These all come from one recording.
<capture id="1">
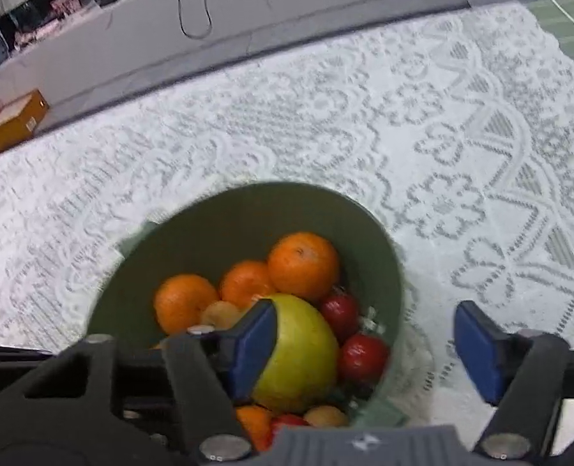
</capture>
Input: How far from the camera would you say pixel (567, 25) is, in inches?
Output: About 17.8 inches.
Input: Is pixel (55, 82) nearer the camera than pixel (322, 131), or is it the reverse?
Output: Pixel (322, 131) is closer.
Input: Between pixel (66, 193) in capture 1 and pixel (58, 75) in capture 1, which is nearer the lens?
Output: Pixel (66, 193) in capture 1 is in front.
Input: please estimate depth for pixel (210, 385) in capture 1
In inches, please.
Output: About 3.1 inches.
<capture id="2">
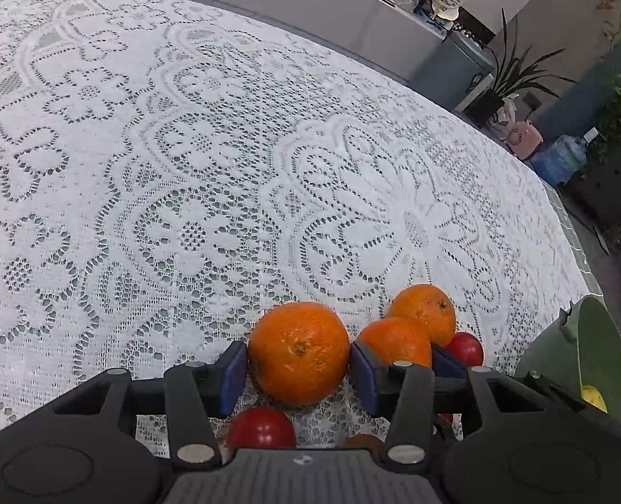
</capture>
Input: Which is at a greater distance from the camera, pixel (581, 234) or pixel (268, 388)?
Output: It would be pixel (581, 234).
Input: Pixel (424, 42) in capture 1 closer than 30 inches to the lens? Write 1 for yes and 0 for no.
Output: 1
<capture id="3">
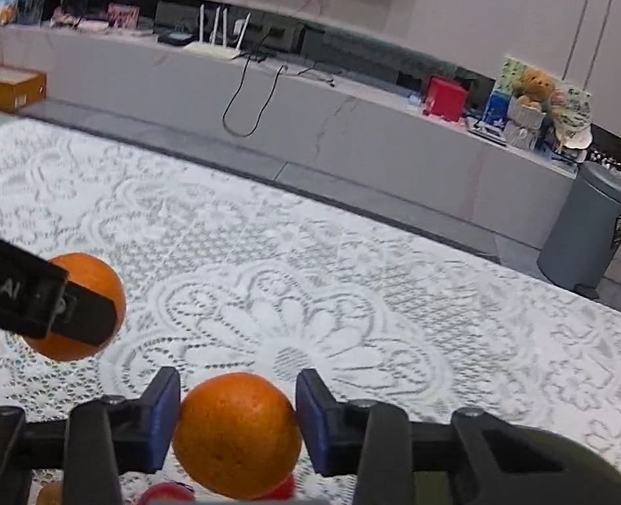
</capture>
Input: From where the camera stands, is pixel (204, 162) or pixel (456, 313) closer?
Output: Pixel (456, 313) is closest.
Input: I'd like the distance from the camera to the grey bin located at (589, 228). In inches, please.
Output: Somewhere near 56.7 inches.
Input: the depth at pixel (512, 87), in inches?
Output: Maybe 67.3 inches.
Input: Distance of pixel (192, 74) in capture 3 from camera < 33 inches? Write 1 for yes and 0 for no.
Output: 0
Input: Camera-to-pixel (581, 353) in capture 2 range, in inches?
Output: Pixel (581, 353) in capture 2 sits about 11.3 inches away.
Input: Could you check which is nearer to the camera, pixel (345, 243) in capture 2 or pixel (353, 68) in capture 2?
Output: Pixel (345, 243) in capture 2 is the nearer one.
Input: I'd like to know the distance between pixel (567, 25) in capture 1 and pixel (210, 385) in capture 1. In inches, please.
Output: It's about 22.4 inches.
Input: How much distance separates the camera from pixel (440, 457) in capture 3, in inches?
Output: 3.5 inches from the camera.
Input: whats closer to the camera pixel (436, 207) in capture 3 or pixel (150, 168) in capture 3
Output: Pixel (150, 168) in capture 3 is closer to the camera.
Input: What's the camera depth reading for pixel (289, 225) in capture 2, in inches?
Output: About 8.9 inches from the camera.
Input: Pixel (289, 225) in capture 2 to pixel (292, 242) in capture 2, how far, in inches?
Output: Looks like 0.5 inches.
